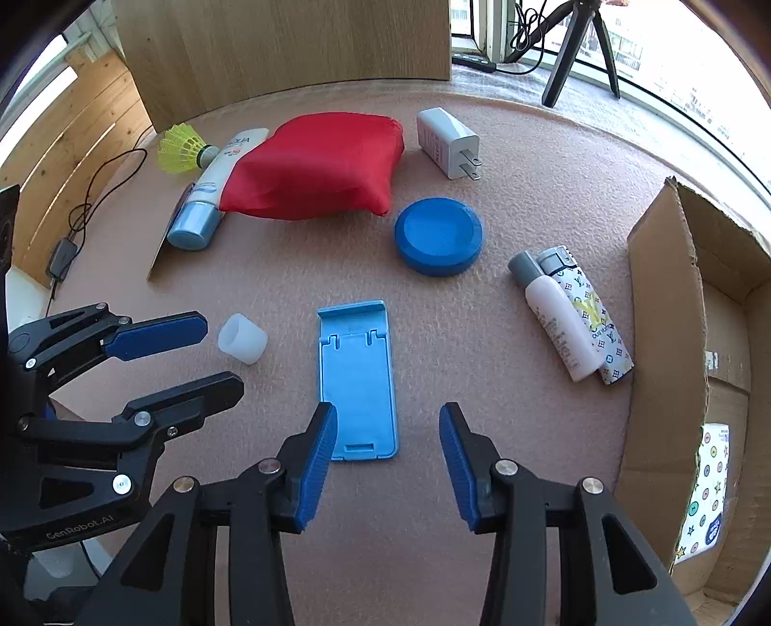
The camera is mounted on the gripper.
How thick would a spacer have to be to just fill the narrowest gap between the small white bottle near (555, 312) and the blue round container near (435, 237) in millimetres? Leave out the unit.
17

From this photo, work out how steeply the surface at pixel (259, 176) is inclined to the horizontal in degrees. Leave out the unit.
34

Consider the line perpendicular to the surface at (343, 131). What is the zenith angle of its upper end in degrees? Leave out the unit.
18

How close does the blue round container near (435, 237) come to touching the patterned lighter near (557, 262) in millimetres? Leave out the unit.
32

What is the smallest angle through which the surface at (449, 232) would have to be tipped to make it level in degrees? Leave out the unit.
1

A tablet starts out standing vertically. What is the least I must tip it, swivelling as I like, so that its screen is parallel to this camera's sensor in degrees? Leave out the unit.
66

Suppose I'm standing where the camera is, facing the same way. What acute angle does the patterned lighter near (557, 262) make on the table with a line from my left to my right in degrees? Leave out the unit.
68

